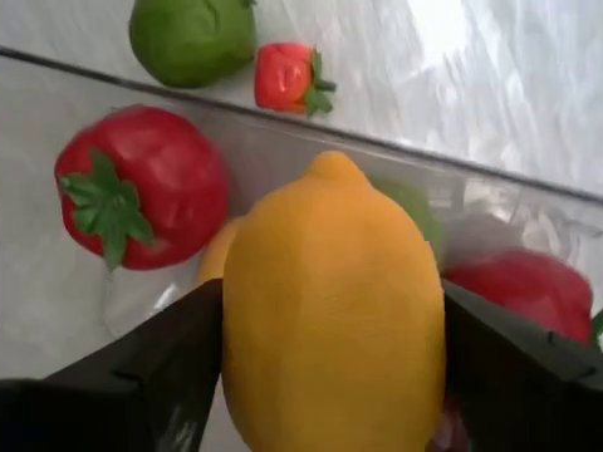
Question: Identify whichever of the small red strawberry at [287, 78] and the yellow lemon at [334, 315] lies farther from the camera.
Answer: The small red strawberry

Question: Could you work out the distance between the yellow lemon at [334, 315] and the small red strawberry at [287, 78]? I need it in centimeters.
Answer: 11.5 centimeters

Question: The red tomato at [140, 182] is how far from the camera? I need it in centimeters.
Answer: 14.5 centimeters

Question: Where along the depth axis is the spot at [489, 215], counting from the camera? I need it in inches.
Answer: 7.6 inches

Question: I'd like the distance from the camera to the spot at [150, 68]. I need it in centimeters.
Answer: 16.4 centimeters

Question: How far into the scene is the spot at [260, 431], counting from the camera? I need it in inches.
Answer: 3.2 inches

